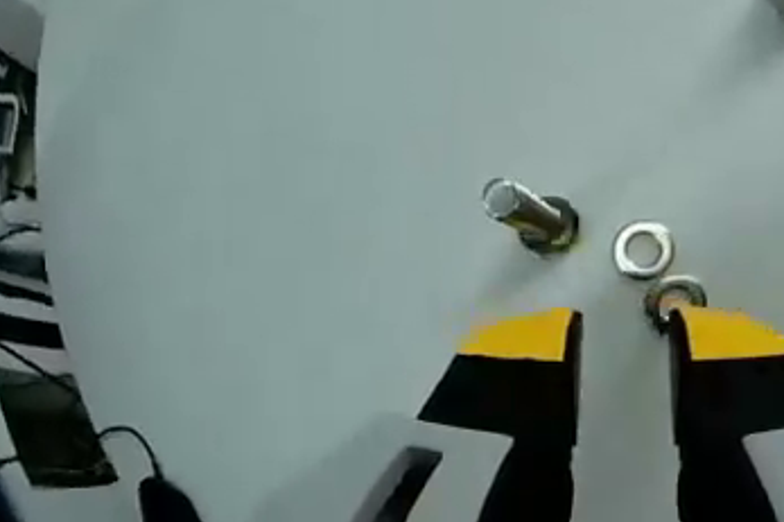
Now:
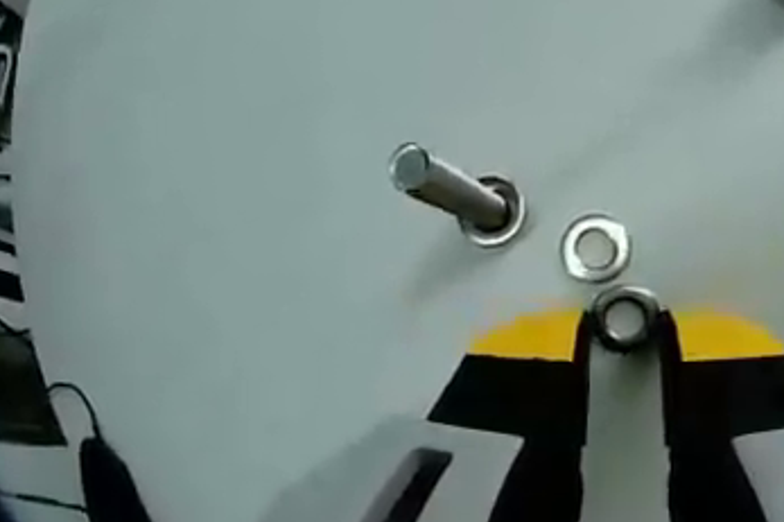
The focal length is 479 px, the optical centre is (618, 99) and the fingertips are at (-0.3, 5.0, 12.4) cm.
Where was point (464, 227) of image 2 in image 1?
[524, 239]
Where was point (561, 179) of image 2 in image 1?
[605, 191]
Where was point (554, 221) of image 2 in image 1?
[605, 228]
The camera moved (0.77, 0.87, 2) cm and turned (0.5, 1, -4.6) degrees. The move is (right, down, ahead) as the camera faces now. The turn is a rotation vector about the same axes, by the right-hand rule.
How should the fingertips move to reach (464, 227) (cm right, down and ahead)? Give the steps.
In image 1: (524, 239)
Lens distortion: too large to triangulate
Estimated depth ≈ 13.2 cm
Right of the camera ≈ -4.5 cm
Down from the camera ≈ 3.8 cm
Offset = (right, down, depth) - fingertips = (-4.5, 3.8, 13.2) - (-0.3, 5.0, 12.4) = (-4.2, -1.2, 0.8) cm
Between the fingers? maybe
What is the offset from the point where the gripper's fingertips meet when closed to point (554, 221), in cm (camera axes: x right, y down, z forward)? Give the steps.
In image 1: (605, 228)
Lens distortion: small
Corrected for the turn = (605, 228) rotated by (-0.5, -1, 4.6) degrees = (586, 231)
Shift in x = 586 - 554 = 32 px
Pixels from centre = 586 - 618 = -32 px
Depth = (focal length · move right - pixels from centre · move ahead) / shift = (479 · 0.77 - (-32) · 2) / 32 = (368.83 - (-64)) / 32 = 432.83 / 32 = 13.5 cm
Right of the camera = (x - centre x) · depth / focal length = (554 - 618) · 13.5 / 479 = -1.8 cm
Down from the camera = (y - centre y) · depth / focal length = (221 - 99) · 13.5 / 479 = 3.4 cm
Offset = (right, down, depth) - fingertips = (-1.8, 3.4, 13.5) - (-0.3, 5.0, 12.4) = (-1.5, -1.6, 1.1) cm
Between the fingers? maybe
